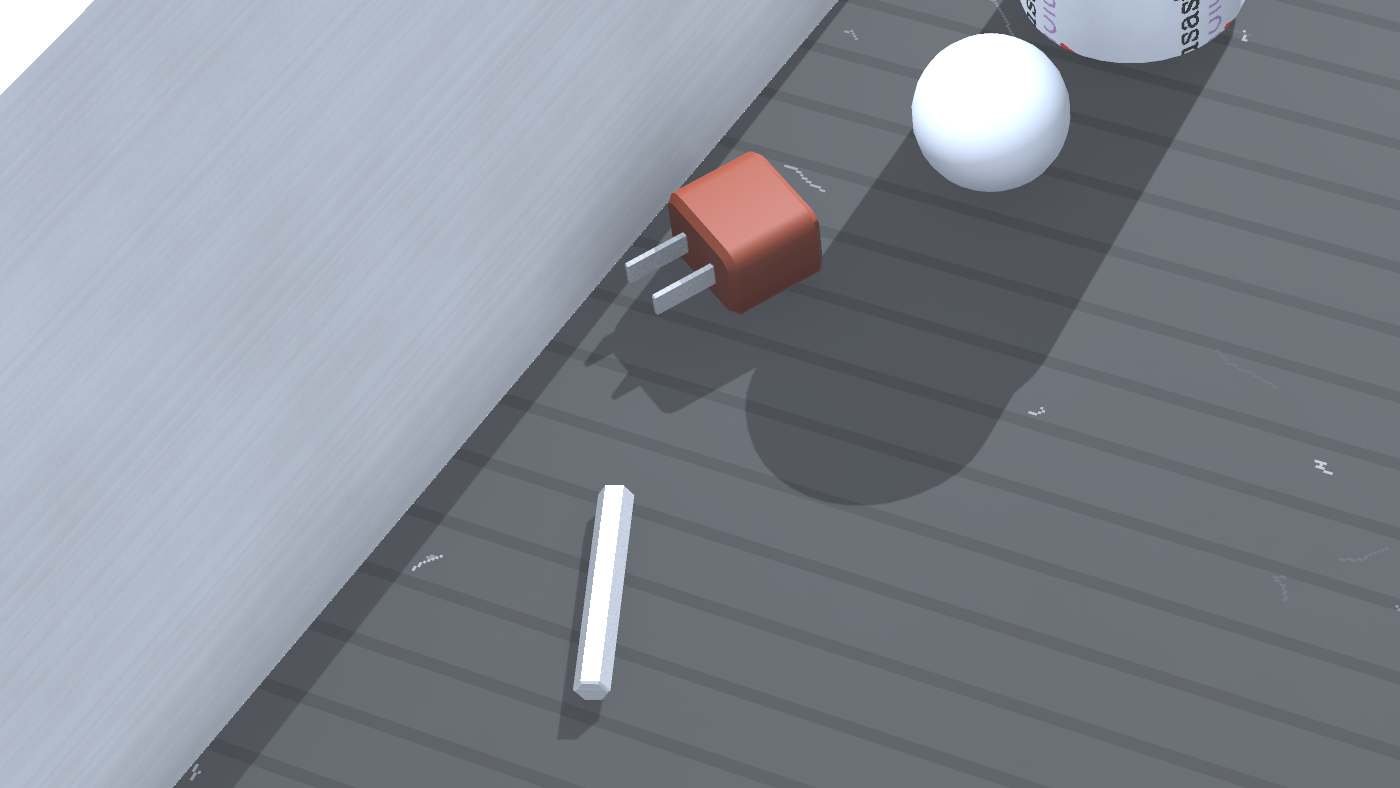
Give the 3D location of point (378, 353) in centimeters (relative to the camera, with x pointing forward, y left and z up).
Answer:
(91.4, 7.4, 0.9)

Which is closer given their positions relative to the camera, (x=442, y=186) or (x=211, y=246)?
(x=211, y=246)

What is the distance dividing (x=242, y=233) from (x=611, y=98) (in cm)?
14.7

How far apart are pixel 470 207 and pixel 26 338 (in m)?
0.161

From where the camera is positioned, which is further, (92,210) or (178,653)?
(178,653)

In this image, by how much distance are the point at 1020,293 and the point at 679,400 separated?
0.294ft

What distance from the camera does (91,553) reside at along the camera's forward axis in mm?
842

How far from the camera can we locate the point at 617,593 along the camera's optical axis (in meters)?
0.929

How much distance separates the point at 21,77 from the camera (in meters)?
0.752

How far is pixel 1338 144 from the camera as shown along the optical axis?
1.004 metres

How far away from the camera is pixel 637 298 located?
3.257ft

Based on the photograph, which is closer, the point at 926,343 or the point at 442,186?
the point at 442,186

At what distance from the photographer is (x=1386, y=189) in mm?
993

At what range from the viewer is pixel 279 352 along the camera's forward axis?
875 mm

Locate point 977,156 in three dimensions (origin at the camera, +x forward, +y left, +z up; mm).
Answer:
(979, -69, 59)

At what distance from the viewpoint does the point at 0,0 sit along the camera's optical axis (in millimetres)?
1075

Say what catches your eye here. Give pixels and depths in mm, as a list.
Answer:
- ball (991, 112): 974 mm

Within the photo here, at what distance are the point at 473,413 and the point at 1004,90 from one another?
0.153 metres
